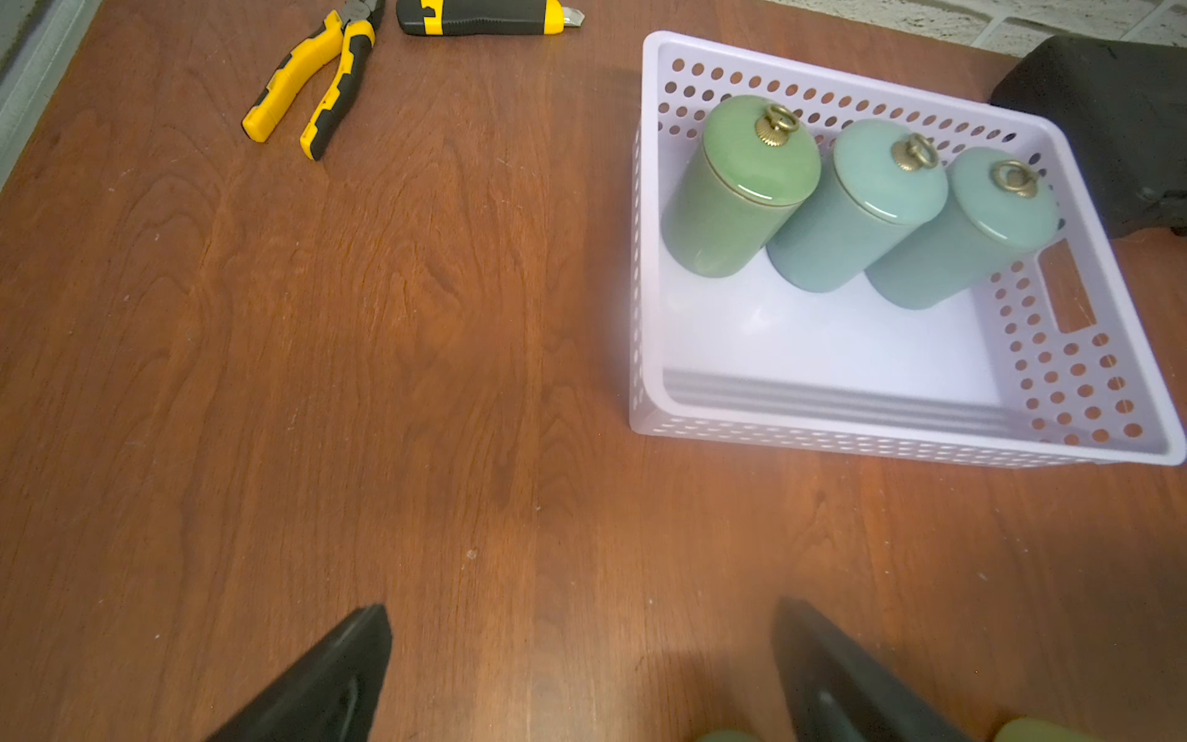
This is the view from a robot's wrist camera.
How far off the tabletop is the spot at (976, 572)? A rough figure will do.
Its height is 0 cm.
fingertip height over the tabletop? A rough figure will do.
The tips are 16 cm up.
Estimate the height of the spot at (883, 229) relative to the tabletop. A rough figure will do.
It's 7 cm up.
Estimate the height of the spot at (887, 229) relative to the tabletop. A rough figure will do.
It's 8 cm up.
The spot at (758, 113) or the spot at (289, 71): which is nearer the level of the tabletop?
It's the spot at (289, 71).
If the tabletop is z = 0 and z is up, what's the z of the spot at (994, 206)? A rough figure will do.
It's 9 cm up.
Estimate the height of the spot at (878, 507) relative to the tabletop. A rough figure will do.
Its height is 0 cm.
